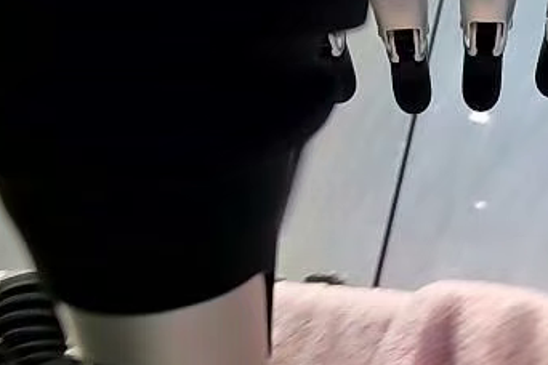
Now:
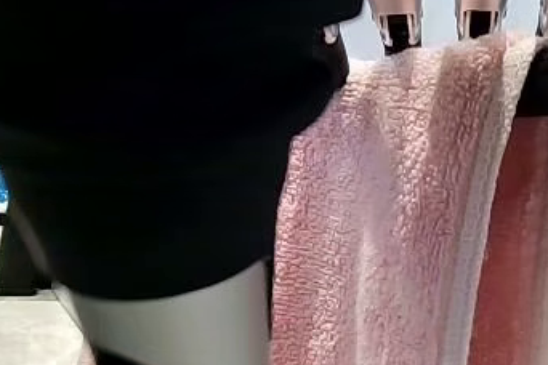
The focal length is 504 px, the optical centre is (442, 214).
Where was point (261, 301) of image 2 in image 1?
on the gripper
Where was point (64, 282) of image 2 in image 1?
on the gripper
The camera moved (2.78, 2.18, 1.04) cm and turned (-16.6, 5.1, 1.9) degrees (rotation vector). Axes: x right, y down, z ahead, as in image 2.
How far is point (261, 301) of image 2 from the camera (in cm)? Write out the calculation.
Same point in image 1: it moves with the camera, so can't triangulate
Estimated depth ≈ 7.6 cm
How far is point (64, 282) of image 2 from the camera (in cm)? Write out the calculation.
Same point in image 1: it moves with the camera, so can't triangulate
Estimated depth ≈ 6.1 cm
